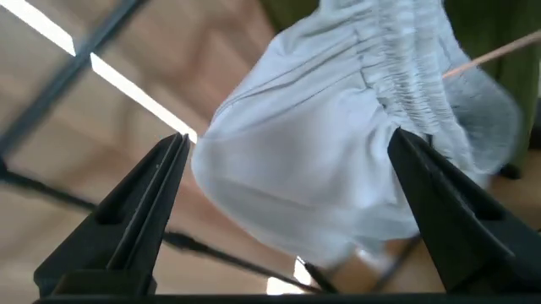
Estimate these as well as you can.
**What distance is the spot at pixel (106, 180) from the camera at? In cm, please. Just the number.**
54.0

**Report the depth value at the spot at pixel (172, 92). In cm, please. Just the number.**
51.3

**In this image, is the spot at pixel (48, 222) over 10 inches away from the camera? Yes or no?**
Yes.

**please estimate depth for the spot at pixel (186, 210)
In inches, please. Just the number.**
27.7

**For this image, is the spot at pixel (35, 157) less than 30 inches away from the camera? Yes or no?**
Yes.

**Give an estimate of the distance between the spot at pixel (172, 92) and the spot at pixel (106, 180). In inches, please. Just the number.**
8.7

